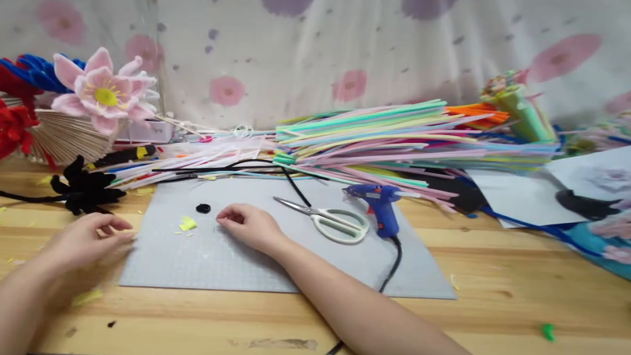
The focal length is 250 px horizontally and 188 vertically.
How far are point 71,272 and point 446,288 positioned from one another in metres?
0.516

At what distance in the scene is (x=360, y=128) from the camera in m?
0.555

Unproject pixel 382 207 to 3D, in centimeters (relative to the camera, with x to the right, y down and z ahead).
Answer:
(9.5, 6.6, 43.7)

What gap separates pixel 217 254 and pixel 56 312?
219mm

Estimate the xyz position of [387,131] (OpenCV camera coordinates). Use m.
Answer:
(0.114, -0.102, 0.549)

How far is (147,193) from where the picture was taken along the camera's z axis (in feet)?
1.252

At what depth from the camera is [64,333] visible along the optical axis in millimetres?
164

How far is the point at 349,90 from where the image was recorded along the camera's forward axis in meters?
0.626

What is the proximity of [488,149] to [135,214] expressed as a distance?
0.614 metres

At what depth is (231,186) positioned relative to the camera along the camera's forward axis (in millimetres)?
458

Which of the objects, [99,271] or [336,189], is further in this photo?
[336,189]

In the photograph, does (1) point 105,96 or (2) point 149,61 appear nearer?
(1) point 105,96

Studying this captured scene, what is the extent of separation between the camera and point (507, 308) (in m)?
0.401

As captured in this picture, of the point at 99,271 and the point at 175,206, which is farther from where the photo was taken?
the point at 175,206

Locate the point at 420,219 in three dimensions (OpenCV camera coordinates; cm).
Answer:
(17.5, 10.6, 52.3)

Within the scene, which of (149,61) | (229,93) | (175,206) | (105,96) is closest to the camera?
(105,96)

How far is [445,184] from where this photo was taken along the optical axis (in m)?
0.595

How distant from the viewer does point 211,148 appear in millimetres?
531

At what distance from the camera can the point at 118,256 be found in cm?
26.1

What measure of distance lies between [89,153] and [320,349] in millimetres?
553

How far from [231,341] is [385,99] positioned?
669mm

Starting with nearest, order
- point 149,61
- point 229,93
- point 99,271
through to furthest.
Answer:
point 99,271
point 149,61
point 229,93

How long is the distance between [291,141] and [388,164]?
0.195 metres
